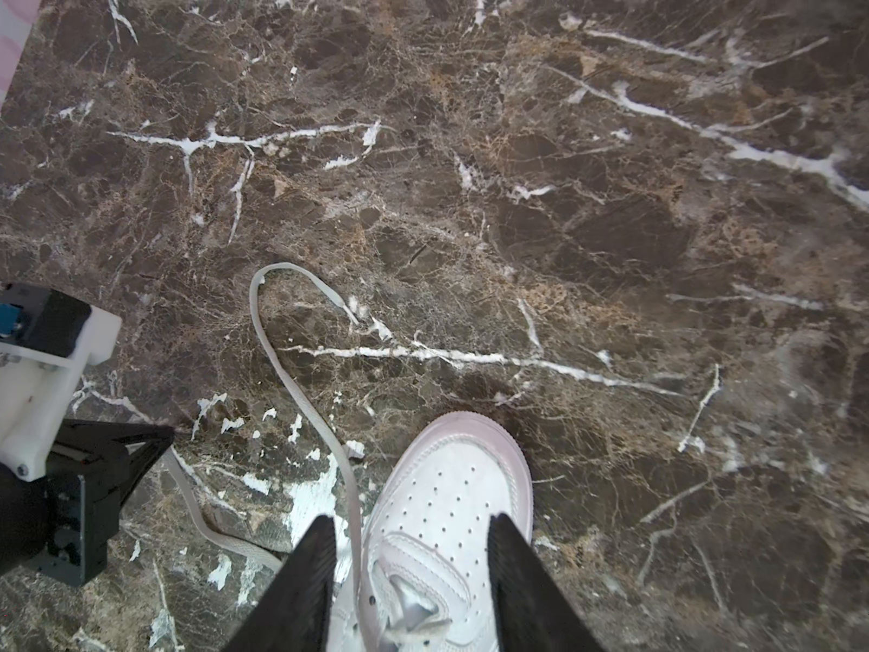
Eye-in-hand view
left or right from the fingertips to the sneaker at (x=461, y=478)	right
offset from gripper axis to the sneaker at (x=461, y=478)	right by 1 in, down by 3 in
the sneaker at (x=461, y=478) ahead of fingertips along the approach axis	3 in
